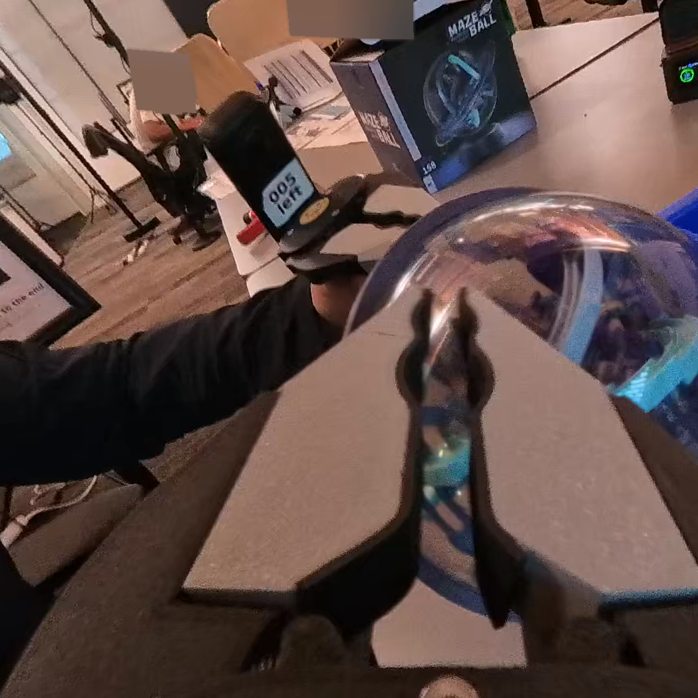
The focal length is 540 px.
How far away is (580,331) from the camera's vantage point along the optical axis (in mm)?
135

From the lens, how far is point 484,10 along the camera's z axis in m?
0.58

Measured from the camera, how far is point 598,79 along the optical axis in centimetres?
67.4

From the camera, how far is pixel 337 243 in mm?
330

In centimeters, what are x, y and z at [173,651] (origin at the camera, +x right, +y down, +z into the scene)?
(-1.8, 3.2, 6.3)

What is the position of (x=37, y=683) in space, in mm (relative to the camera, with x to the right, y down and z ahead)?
(-31, 34, 63)

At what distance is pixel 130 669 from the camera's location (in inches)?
2.44

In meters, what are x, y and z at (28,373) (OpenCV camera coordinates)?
(-0.243, 0.018, 0.482)

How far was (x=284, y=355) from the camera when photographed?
0.44 m

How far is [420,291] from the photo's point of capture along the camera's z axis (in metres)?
0.13

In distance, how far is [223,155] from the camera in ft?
1.11

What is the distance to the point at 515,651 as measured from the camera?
22.0 cm
